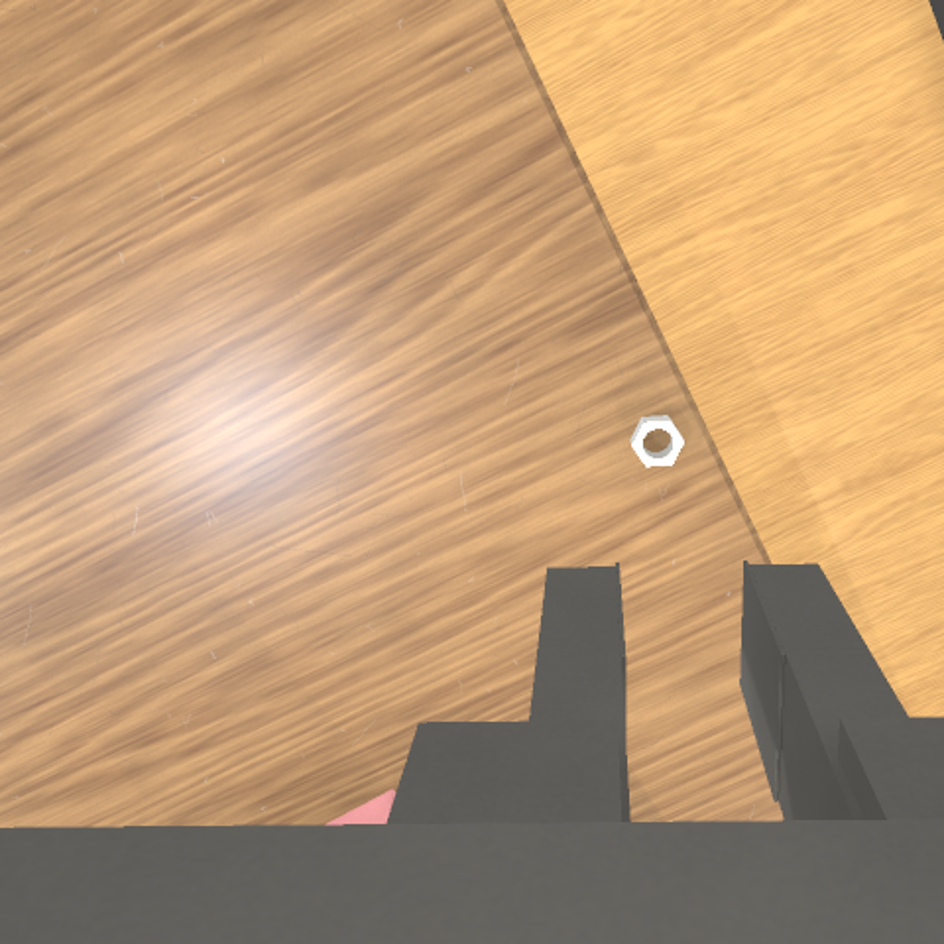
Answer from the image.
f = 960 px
Operator: In which direction and by how much should the end effector translate sideways to align with point 404,264?
Robot: 6.5 centimetres left
Operator: Do I correct left or right to get aligned with point 211,183?
Robot: left
Operator: Please find the distance between the nut and the gripper's fingertips.
Robot: ~11.7 centimetres
Operator: Current distance from fingertips to point 748,781?
Robot: ~17.1 centimetres
Operator: Along the gripper's pointing direction, would point 404,264 lie beyond a 8.2 centimetres advance?
Robot: yep
Operator: how far till the fingertips are even with point 211,183
Robot: ~11.7 centimetres
Operator: How far do you have to raise or lower the gripper, in its own frame, to point straight at point 211,183?
Robot: 6.9 centimetres up
